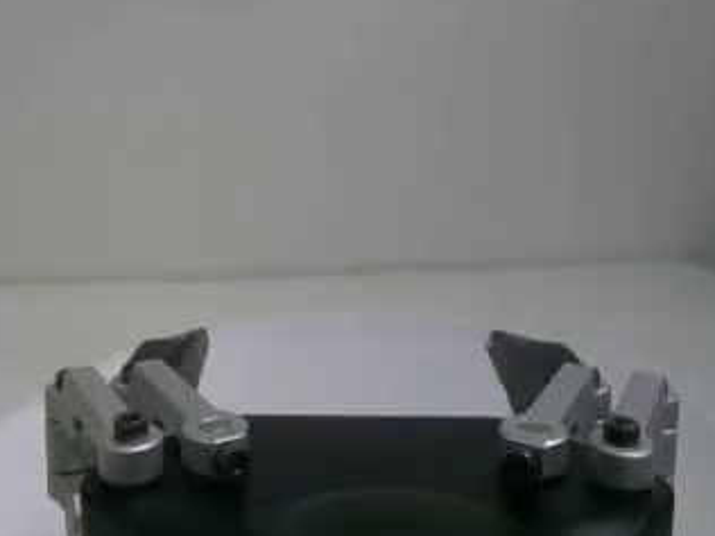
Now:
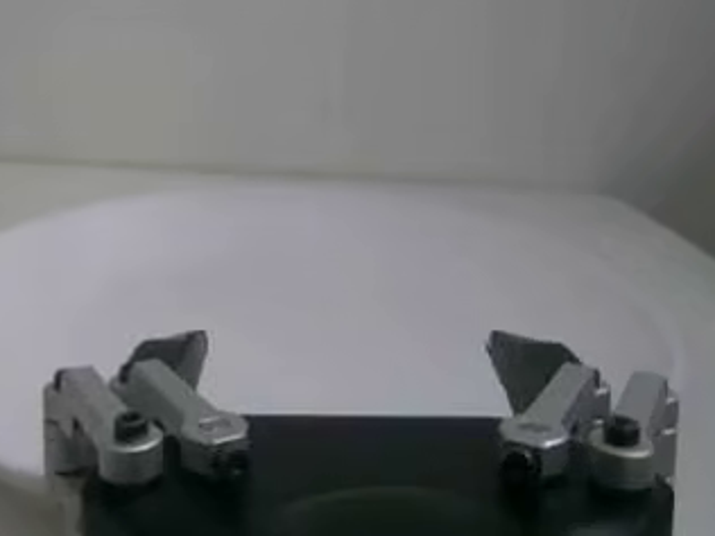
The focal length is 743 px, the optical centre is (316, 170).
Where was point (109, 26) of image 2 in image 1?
[142, 136]
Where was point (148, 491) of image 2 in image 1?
on the gripper
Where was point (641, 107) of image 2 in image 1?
out of view
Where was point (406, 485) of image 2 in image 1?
on the gripper
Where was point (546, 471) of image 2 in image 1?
on the gripper
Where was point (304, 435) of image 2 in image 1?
on the gripper
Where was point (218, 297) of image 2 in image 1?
hidden
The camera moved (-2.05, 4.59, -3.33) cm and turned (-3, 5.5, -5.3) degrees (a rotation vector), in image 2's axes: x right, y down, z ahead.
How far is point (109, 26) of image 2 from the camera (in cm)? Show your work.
Same point in image 1: (142, 136)
Lens distortion: small
Corrected for the turn = (142, 136) rotated by (3, -5.5, 5.3) degrees = (70, 76)
Parallax in y = 76 − 26 = 50 px
Pixels from centre = 76 − 170 = -94 px
Depth = (focal length × move down − pixels from centre × move ahead) / parallax = (743 × 4.59 − (-94) × (-3.33)) / 50 = (3410.37 − 313.02) / 50 = 3097.35 / 50 = 61.9 cm
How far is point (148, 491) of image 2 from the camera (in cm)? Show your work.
Same point in image 1: it moves with the camera, so can't triangulate
Depth ≈ 13.6 cm
